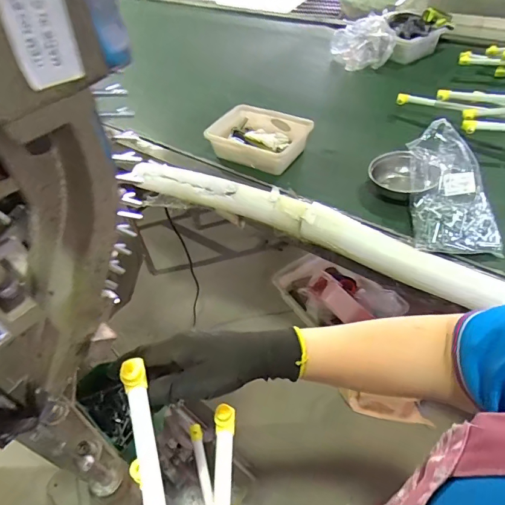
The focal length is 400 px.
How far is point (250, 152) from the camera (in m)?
1.00
